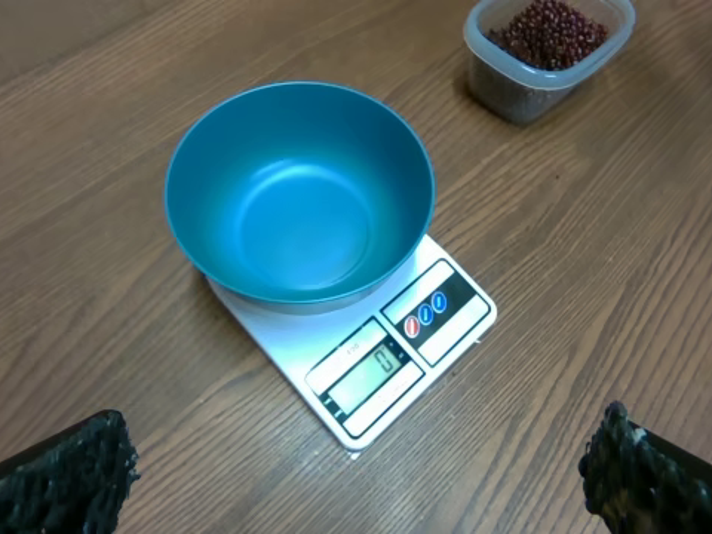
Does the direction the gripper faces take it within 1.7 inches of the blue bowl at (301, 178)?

No.

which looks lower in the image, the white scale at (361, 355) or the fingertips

In the image, the fingertips appear lower than the white scale at (361, 355).

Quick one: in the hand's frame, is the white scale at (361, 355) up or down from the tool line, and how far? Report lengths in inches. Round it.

Move the gripper 5 inches down.

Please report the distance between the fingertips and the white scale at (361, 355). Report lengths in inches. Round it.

Distance is 10 inches.

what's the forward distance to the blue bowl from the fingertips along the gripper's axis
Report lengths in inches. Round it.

I'd say 12 inches.

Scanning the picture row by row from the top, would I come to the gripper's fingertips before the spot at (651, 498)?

Yes.

